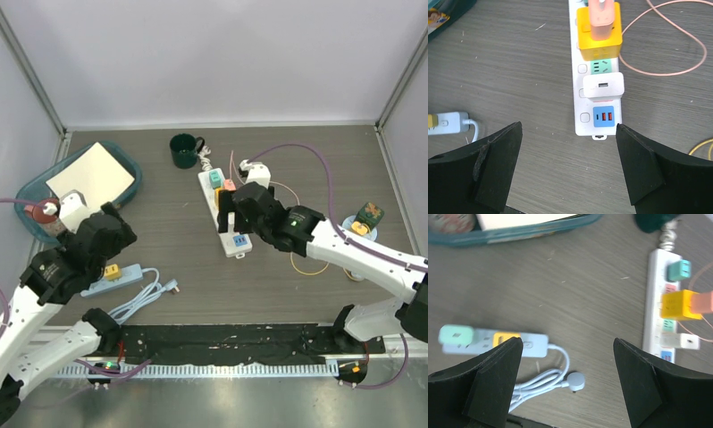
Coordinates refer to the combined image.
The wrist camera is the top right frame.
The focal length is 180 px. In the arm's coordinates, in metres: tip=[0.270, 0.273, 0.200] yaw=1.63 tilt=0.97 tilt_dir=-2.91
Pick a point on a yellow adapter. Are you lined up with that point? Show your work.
Yellow adapter: at (601, 50)
Spot straight below the gripper: (591, 123)
Gap right in the image ≈ 0.021 m
Gap up in the image ≈ 0.105 m
Image right, in the arm's axes = (cos(yaw), sin(yaw)) = (cos(1.63), sin(1.63)) = (-0.059, 0.998)
Image up, in the arm's axes = (-sin(yaw), cos(yaw)) = (-0.998, -0.059)
Move = gap right × image right + gap up × image up = 0.021 × (-0.059, 0.998) + 0.105 × (-0.998, -0.059) = (-0.106, 0.015) m
Goal = tip + move = (0.270, 0.273) + (-0.106, 0.015) = (0.164, 0.288) m
Length of the move = √((-0.106)² + 0.015²) = 0.107 m
Lined up (within 0.02 m)? 0.107 ≥ 0.02, so no
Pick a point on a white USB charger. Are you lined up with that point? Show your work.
White USB charger: at (603, 84)
Spot straight below the gripper: (591, 123)
Gap right in the image ≈ 0.025 m
Gap up in the image ≈ 0.054 m
Image right, in the arm's axes = (cos(yaw), sin(yaw)) = (cos(1.63), sin(1.63)) = (-0.059, 0.998)
Image up, in the arm's axes = (-sin(yaw), cos(yaw)) = (-0.998, -0.059)
Move = gap right × image right + gap up × image up = 0.025 × (-0.059, 0.998) + 0.054 × (-0.998, -0.059) = (-0.055, 0.022) m
Goal = tip + move = (0.270, 0.273) + (-0.055, 0.022) = (0.215, 0.295) m
Length of the move = √((-0.055)² + 0.022²) = 0.059 m
Lined up (within 0.02 m)? 0.059 ≥ 0.02, so no
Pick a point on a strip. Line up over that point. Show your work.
Strip: at (575, 89)
Spot straight below the gripper: (591, 123)
Gap right in the image ≈ -0.027 m
Gap up in the image ≈ 0.059 m
Image right, in the arm's axes = (cos(yaw), sin(yaw)) = (cos(1.63), sin(1.63)) = (-0.059, 0.998)
Image up, in the arm's axes = (-sin(yaw), cos(yaw)) = (-0.998, -0.059)
Move = gap right × image right + gap up × image up = -0.027 × (-0.059, 0.998) + 0.059 × (-0.998, -0.059) = (-0.057, -0.030) m
Goal = tip + move = (0.270, 0.273) + (-0.057, -0.030) = (0.213, 0.243) m
Length of the move = √((-0.057)² + (-0.030)²) = 0.064 m
Lined up to begin with (within 0.02 m)? 0.064 ≥ 0.02, so no
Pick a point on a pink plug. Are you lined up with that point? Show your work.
Pink plug: at (603, 15)
Spot straight below the gripper: (591, 123)
Gap right in the image ≈ 0.028 m
Gap up in the image ≈ 0.121 m
Image right, in the arm's axes = (cos(yaw), sin(yaw)) = (cos(1.63), sin(1.63)) = (-0.059, 0.998)
Image up, in the arm's axes = (-sin(yaw), cos(yaw)) = (-0.998, -0.059)
Move = gap right × image right + gap up × image up = 0.028 × (-0.059, 0.998) + 0.121 × (-0.998, -0.059) = (-0.122, 0.021) m
Goal = tip + move = (0.270, 0.273) + (-0.122, 0.021) = (0.148, 0.294) m
Length of the move = √((-0.122)² + 0.021²) = 0.124 m
Lined up (within 0.02 m)? 0.124 ≥ 0.02, so no
